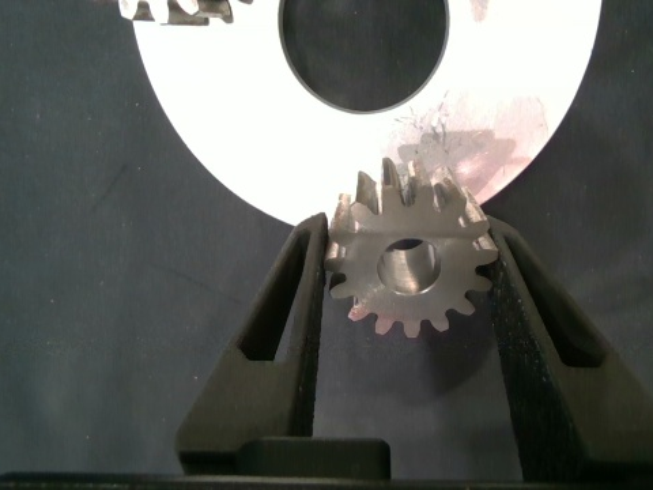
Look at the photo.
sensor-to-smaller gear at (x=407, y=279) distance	11 centimeters
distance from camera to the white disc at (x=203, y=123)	15 centimeters
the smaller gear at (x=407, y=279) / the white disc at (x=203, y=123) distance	9 centimeters
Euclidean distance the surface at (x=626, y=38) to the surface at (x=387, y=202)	11 centimeters
